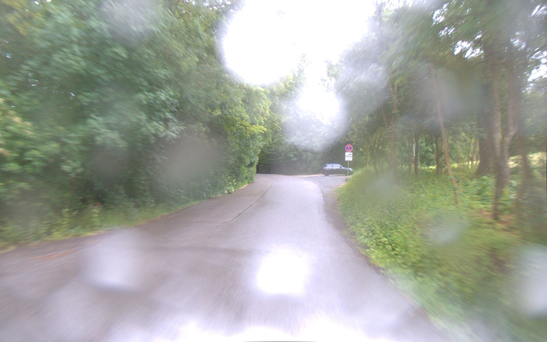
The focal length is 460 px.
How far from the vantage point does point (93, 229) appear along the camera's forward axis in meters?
12.0

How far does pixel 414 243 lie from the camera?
336 inches

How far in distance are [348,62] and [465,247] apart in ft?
32.9

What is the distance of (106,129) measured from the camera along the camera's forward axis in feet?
36.0

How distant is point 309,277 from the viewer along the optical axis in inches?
271

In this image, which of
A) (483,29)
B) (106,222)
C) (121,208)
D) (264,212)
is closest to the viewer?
(483,29)

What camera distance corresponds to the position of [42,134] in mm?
10752

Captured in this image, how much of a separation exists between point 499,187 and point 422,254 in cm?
182

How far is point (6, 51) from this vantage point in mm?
13012

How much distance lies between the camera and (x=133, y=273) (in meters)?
7.10

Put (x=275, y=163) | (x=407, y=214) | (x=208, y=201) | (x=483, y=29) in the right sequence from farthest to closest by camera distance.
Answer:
(x=275, y=163)
(x=208, y=201)
(x=407, y=214)
(x=483, y=29)

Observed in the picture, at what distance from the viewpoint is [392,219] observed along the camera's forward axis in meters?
11.4

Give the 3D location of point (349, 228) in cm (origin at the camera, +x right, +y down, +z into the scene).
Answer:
(224, 181, 1446)

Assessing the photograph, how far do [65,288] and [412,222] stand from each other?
736cm

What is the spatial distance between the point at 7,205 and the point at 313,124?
64386 mm

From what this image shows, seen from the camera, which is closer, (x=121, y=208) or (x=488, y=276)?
(x=488, y=276)

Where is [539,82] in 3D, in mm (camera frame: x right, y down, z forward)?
(7718, -2403, 13561)

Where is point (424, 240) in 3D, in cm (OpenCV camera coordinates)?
(296, 138, 927)

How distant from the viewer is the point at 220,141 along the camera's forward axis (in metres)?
23.8

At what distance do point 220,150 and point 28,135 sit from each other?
1314cm

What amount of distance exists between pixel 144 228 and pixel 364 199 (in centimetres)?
879

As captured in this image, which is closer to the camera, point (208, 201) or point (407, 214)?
point (407, 214)

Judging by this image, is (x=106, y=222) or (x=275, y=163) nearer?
(x=106, y=222)
